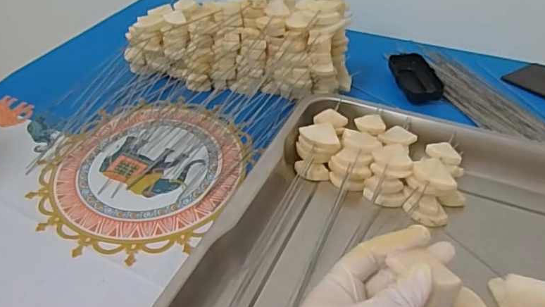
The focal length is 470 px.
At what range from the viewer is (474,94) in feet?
2.299

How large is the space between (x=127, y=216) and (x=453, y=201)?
360 millimetres

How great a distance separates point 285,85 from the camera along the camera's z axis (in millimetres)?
670

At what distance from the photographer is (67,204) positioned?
1.749 feet

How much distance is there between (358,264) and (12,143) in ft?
1.672

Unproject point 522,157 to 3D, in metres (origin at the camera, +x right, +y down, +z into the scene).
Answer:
(0.283, 0.004, 0.572)

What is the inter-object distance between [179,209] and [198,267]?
129mm

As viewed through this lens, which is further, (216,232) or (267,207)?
(267,207)

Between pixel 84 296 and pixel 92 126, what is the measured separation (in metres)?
0.280

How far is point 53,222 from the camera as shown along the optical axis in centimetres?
51.2

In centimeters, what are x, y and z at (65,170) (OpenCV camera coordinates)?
(-26.4, 2.1, 57.9)

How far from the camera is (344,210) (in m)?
0.540

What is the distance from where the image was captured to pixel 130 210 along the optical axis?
0.528m

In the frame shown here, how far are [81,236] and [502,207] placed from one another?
1.503 ft

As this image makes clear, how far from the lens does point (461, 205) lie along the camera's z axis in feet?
1.766

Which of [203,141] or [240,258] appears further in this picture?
[203,141]

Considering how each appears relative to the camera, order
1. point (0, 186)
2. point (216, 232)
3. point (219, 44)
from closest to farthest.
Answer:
point (216, 232) < point (0, 186) < point (219, 44)

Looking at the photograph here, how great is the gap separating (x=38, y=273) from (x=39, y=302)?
0.112ft

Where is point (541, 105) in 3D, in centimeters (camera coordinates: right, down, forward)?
(36.7, -6.6, 69.1)

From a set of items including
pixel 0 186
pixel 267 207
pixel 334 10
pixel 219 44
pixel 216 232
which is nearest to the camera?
pixel 216 232

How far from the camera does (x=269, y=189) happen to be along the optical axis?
1.649 feet

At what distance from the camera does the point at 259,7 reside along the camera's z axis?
0.645m

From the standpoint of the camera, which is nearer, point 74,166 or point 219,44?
point 74,166
